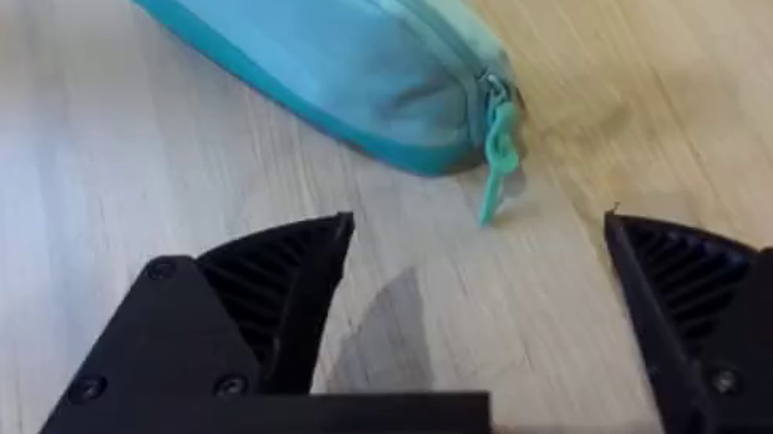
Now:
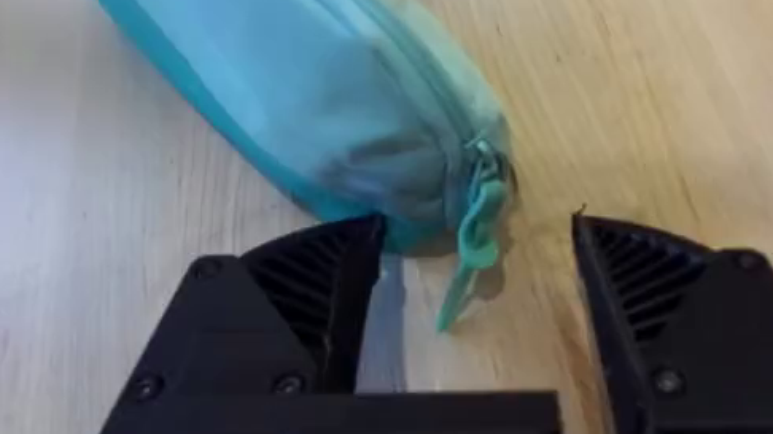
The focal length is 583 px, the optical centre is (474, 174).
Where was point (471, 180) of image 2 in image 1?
[488, 105]
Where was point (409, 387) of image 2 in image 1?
[468, 268]
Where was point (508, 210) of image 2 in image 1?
[520, 123]
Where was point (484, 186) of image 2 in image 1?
[498, 109]
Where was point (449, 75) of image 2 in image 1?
[459, 28]
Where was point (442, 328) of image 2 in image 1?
[485, 220]
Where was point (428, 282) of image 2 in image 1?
[466, 189]
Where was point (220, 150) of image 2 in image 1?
[277, 115]
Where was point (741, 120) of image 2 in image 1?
[698, 14]
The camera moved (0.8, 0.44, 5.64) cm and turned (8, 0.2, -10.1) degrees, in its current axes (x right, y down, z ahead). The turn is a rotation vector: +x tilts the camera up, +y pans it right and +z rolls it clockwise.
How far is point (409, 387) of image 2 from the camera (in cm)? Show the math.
Same point in image 1: (468, 268)
Lens distortion: small
With the camera's turn undone = (468, 268) rotated by (-8, -0.2, 10.1) degrees = (441, 351)
Disparity in y = 351 - 387 = -36 px
Pixels from centre = 351 - 174 = 177 px
Depth = (focal length · move down - pixels from centre · move ahead) / disparity = (583 · 0.44 - 177 · 5.64) / (-36) = (256.52 - 998.28) / (-36) = -741.76 / (-36) = 20.6 cm
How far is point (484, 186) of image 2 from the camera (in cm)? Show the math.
Same point in image 1: (498, 109)
Lens distortion: small
With the camera's turn undone = (498, 109) rotated by (-8, -0.2, 10.1) degrees = (500, 195)
Disparity in x = 500 - 484 = 16 px
Pixels from centre = 500 - 474 = 26 px
Depth = (focal length · move right - pixels from centre · move ahead) / disparity = (583 · 0.8 - 26 · 5.64) / 16 = (466.4 - 146.64) / 16 = 319.76 / 16 = 20.0 cm
